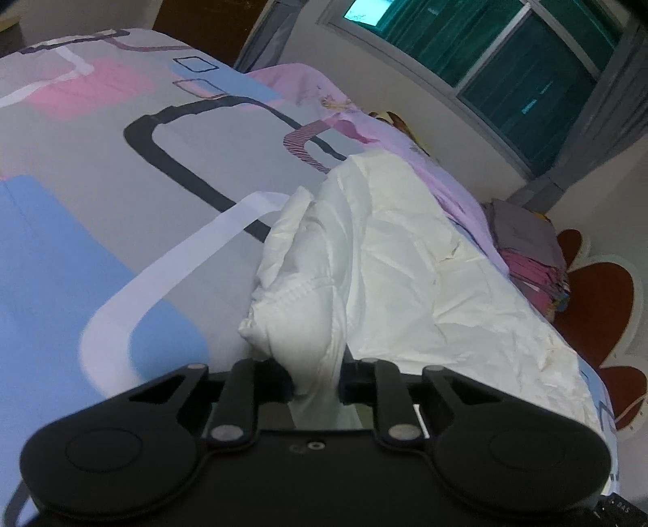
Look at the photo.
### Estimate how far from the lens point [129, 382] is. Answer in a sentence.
It's 13.7 centimetres away.

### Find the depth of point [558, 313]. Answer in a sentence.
The depth is 124.7 centimetres.

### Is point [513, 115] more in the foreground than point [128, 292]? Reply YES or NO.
NO

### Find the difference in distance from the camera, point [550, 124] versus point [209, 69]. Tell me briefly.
Close to 84.7 centimetres.

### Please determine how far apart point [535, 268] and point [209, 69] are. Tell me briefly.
Best guess: 143.8 centimetres.

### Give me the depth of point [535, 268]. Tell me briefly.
Roughly 114.3 centimetres.

